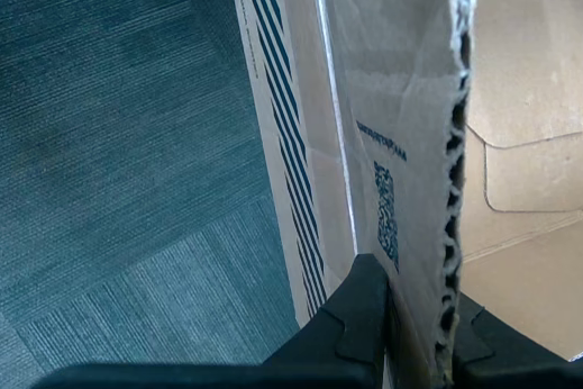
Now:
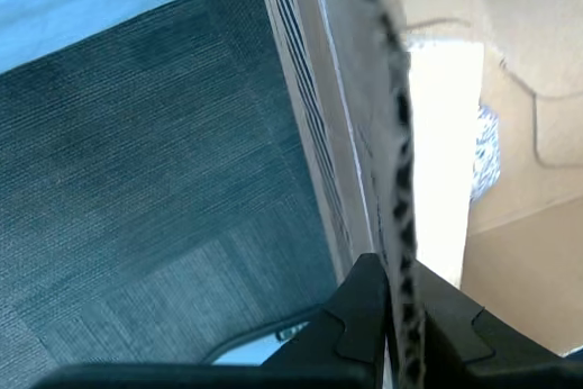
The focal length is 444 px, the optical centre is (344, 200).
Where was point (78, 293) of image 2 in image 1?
[59, 284]
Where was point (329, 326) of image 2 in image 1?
on the gripper
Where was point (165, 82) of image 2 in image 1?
[152, 77]
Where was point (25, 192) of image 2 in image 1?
[10, 181]
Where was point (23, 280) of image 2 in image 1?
[4, 269]
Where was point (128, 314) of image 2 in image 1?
[109, 305]
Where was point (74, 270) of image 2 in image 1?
[57, 260]
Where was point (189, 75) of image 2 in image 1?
[176, 71]
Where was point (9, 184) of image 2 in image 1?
out of view
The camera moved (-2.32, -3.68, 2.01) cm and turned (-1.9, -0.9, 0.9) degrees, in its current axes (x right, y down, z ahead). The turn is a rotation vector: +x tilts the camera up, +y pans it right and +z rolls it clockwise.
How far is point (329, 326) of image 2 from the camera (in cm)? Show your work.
Match in image 1: it moves with the camera, so can't triangulate
Depth by eye ≈ 6.7 cm
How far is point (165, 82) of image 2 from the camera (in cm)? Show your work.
Match in image 1: (152, 77)
Lens distortion: small
With the camera's turn undone = (152, 77) rotated by (1.9, 0.9, -0.9) degrees = (156, 65)
Shift in y = 65 − 82 = -17 px
Pixels from centre = 65 − 200 = -135 px
Depth = (focal length × move down − pixels from centre × move ahead) / shift = (444 × (-3.68) − (-135) × 2.01) / (-17) = (-1633.92 − (-271.35)) / (-17) = -1362.57 / (-17) = 80.2 cm
